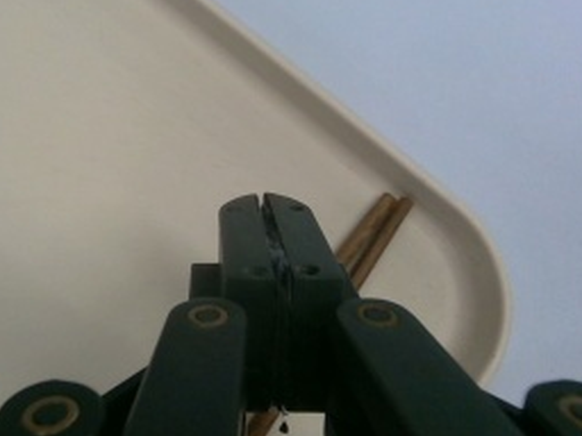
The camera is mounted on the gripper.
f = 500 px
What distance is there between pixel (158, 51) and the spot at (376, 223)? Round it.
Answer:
Roughly 9 centimeters
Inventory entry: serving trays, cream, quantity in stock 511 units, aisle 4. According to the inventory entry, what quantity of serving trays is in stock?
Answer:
511 units
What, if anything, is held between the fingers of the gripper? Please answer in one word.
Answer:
Nothing
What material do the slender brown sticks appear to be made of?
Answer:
The slender brown sticks appear to be made of wood.
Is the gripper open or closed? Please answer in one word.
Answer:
Closed
